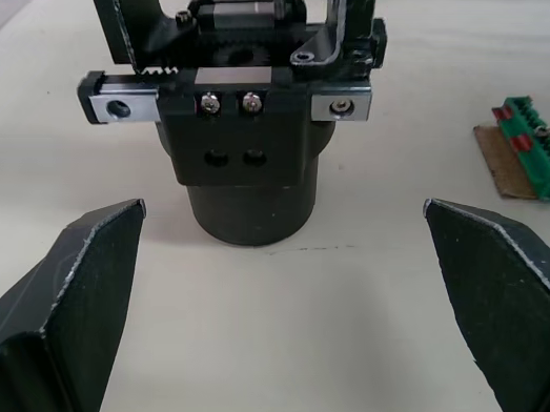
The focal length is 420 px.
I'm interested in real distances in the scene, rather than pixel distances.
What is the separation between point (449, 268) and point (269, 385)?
0.184 feet

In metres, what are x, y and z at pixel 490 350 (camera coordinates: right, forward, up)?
(0.040, 0.079, -0.027)

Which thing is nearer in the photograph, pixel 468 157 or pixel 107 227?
pixel 107 227

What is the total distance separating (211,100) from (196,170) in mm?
21

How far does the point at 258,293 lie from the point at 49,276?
0.077 m

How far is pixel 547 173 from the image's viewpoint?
0.493 ft

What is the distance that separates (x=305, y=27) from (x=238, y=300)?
0.084 m

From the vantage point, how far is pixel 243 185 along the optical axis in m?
0.108

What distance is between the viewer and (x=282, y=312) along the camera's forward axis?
12.8cm

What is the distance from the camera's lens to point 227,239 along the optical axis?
140 millimetres

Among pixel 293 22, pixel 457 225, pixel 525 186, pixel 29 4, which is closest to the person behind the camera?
pixel 457 225

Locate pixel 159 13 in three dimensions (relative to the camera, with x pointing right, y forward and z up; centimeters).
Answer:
(-3.1, 10.7, 5.2)

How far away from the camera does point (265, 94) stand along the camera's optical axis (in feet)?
0.297

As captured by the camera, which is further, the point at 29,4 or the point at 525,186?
the point at 29,4

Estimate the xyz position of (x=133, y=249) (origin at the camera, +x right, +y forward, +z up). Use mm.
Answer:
(-33, 94, -10)

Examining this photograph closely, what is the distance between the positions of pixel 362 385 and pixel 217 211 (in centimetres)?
6.4

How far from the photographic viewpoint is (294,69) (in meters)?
0.097

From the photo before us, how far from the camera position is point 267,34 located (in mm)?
114

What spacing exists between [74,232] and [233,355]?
6.4cm

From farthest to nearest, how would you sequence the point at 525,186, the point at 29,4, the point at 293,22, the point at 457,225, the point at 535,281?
1. the point at 29,4
2. the point at 525,186
3. the point at 293,22
4. the point at 457,225
5. the point at 535,281

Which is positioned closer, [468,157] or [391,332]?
[391,332]

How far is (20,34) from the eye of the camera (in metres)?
0.251

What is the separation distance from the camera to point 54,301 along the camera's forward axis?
2.33 inches
